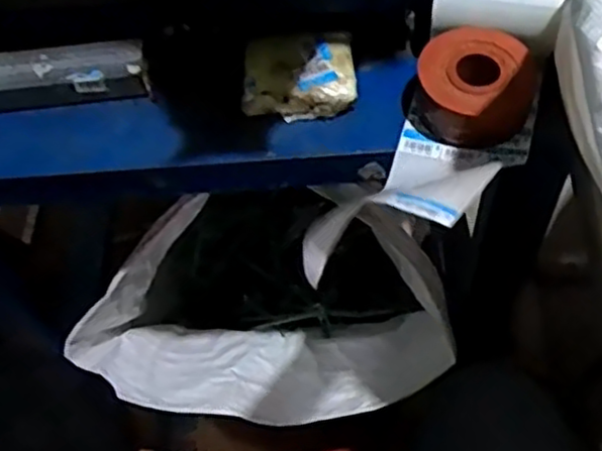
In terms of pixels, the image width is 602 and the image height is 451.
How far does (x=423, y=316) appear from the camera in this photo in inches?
38.99

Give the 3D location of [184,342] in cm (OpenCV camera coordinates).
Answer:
(-15.4, 15.6, 96.7)

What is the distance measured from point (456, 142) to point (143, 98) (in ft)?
0.915

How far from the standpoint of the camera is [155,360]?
907 millimetres

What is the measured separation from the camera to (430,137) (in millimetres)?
599

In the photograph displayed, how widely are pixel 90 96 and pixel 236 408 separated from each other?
39.1cm

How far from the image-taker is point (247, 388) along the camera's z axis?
2.882ft

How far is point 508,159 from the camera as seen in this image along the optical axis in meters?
0.588

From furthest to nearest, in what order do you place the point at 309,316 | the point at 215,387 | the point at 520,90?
the point at 309,316
the point at 215,387
the point at 520,90

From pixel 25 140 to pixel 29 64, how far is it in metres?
0.069

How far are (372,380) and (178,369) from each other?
9.58 inches

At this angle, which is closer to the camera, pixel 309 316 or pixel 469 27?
pixel 469 27

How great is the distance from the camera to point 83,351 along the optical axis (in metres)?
0.849

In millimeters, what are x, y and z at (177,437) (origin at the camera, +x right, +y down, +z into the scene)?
(-166, 288, 988)

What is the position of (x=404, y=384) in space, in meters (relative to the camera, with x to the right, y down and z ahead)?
(0.127, 0.196, 0.866)

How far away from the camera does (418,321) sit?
988 millimetres

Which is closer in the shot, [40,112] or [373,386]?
[40,112]

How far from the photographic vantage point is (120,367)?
86.4 centimetres

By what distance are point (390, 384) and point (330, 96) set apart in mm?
421

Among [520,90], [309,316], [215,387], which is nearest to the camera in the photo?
[520,90]

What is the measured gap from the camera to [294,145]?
622 mm

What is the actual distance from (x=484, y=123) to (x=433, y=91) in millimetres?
53

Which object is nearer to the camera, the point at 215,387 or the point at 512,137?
the point at 512,137
